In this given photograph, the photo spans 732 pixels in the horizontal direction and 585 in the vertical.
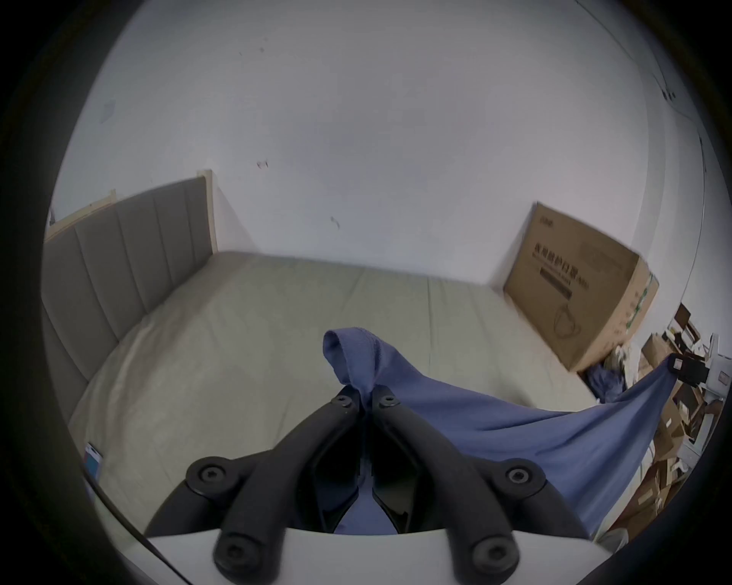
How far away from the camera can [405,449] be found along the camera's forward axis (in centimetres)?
6.0

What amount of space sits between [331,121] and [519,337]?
1085mm

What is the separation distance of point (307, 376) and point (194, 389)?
0.257m

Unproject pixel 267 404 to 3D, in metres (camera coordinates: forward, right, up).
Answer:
(0.358, -0.193, -0.217)

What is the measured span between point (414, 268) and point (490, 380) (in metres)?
0.619

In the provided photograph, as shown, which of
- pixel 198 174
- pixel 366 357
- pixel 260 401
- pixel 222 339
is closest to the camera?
pixel 366 357

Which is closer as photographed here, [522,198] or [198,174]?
[198,174]

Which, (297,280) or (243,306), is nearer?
(243,306)

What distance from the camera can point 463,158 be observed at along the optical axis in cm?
71.8

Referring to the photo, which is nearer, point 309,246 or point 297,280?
point 297,280

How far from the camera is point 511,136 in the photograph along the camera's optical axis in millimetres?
637

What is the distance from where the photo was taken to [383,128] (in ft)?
2.176

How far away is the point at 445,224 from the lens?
879 millimetres

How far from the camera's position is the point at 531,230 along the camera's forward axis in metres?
0.839

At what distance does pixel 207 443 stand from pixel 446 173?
3.598ft

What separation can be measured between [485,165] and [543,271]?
53.2 cm

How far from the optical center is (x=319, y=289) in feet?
2.400

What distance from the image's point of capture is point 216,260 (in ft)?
2.622

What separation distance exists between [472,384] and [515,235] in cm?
82.5

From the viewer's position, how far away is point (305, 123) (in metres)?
0.641

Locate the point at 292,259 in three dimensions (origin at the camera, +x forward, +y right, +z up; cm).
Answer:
(90.1, -32.2, 14.7)

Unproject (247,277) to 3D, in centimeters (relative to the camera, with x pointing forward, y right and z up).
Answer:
(72.3, -44.1, 5.9)

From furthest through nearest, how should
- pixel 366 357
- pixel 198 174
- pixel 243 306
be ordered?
1. pixel 198 174
2. pixel 243 306
3. pixel 366 357
